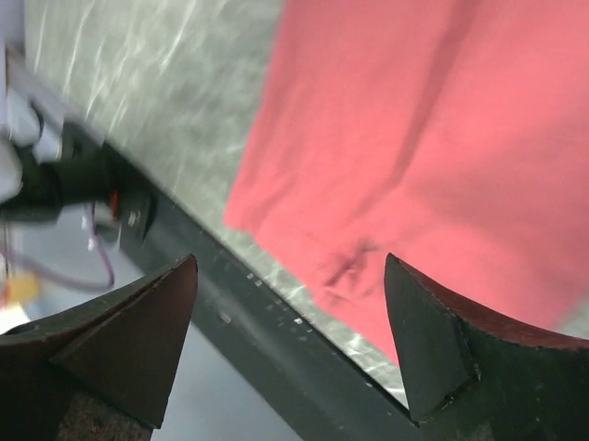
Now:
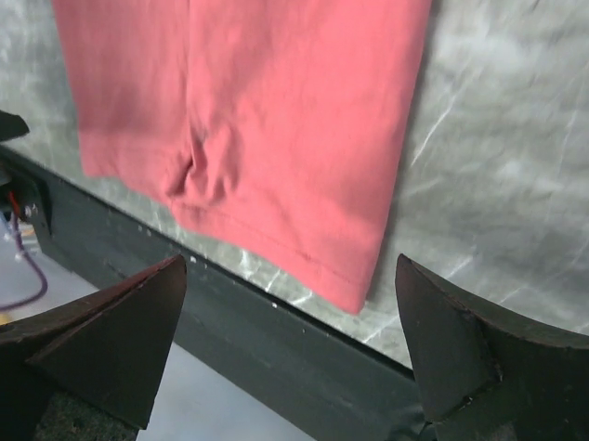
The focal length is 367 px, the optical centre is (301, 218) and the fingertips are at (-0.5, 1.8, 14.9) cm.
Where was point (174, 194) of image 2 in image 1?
[324, 281]
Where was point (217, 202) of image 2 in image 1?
[359, 299]
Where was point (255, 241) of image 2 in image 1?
[375, 334]
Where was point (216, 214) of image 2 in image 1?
[351, 304]
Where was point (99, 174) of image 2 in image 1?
[237, 226]
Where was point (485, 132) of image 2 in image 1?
out of view
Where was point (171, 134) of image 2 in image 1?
[332, 228]
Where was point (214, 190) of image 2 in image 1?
[364, 291]
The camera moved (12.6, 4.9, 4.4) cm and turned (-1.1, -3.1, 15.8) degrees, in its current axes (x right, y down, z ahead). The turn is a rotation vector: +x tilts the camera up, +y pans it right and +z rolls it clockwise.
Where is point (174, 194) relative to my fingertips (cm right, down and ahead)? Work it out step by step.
Match in image 1: (324, 281)
Lens distortion: small
With the camera's turn undone = (324, 281) rotated by (1.1, 3.1, -15.8) degrees = (359, 263)
Shift in x = 359 - 174 = 185 px
Pixels from centre = 359 - 301 = 58 px
Depth = (focal length * move right - pixels from centre * move ahead) / shift = (367 * 12.6 - 58 * 4.4) / 185 = (4624.2 - 255.2) / 185 = 4369 / 185 = 23.6 cm
Right of the camera = (x - centre x) * depth / focal length = (174 - 301) * 23.6 / 367 = -8.2 cm
Down from the camera = (y - centre y) * depth / focal length = (194 - 218) * 23.6 / 367 = -1.5 cm
From the fingertips = (right, down, depth) - fingertips = (-8.2, -1.5, 23.6) - (-0.5, 1.8, 14.9) = (-7.7, -3.3, 8.7) cm
Between the fingers? no
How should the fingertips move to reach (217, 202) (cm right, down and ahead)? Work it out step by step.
Match in image 1: (359, 299)
Lens distortion: small
With the camera's turn undone = (359, 299) rotated by (1.1, 3.1, -15.8) degrees = (398, 271)
Shift in x = 398 - 217 = 181 px
Pixels from centre = 398 - 301 = 97 px
Depth = (focal length * move right - pixels from centre * move ahead) / shift = (367 * 12.6 - 97 * 4.4) / 181 = (4624.2 - 426.8) / 181 = 4197.4 / 181 = 23.2 cm
Right of the camera = (x - centre x) * depth / focal length = (217 - 301) * 23.2 / 367 = -5.3 cm
Down from the camera = (y - centre y) * depth / focal length = (202 - 218) * 23.2 / 367 = -1.0 cm
From the fingertips = (right, down, depth) - fingertips = (-5.3, -1.0, 23.2) - (-0.5, 1.8, 14.9) = (-4.8, -2.8, 8.3) cm
Between the fingers? no
